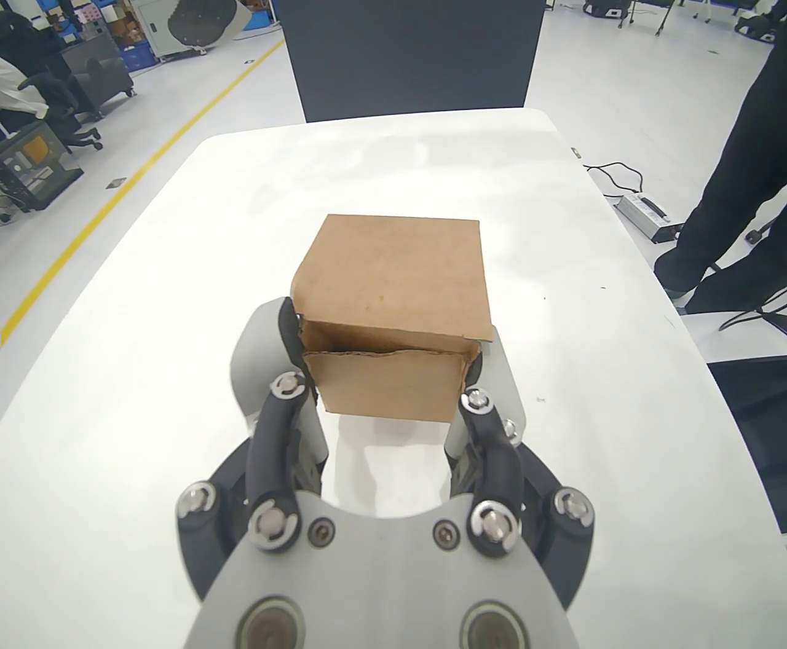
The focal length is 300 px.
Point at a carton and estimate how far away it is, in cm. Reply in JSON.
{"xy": [393, 283], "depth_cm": 11.9}
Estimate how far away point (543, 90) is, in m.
2.30
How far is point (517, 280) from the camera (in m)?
0.26
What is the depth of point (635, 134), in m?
1.77
